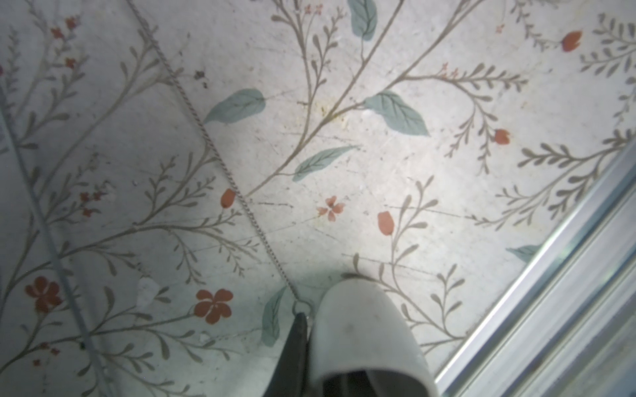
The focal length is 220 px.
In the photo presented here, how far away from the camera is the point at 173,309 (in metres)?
0.104

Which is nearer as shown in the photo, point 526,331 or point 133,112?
point 133,112

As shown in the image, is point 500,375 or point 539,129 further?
point 500,375

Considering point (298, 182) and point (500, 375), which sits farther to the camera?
point (500, 375)

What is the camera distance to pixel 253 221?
0.098 m

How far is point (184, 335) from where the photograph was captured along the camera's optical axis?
0.107 metres

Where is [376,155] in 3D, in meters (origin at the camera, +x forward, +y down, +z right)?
(0.098, -0.018, 0.026)

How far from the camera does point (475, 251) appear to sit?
10.8cm

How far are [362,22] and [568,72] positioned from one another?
0.092 meters

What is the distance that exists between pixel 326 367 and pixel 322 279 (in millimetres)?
41

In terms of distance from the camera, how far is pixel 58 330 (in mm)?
103

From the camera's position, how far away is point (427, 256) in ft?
0.350

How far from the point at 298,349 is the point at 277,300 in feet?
0.119

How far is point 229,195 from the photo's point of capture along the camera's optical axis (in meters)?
0.097

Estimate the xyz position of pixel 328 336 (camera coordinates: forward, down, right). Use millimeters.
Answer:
(76, 44, 3)

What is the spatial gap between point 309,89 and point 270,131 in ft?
0.075

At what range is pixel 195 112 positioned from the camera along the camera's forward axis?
91 millimetres

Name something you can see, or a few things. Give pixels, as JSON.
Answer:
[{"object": "glass rod", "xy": [52, 247]}, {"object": "small white dish", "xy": [365, 337]}, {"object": "thin twisted wire", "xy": [213, 148]}]
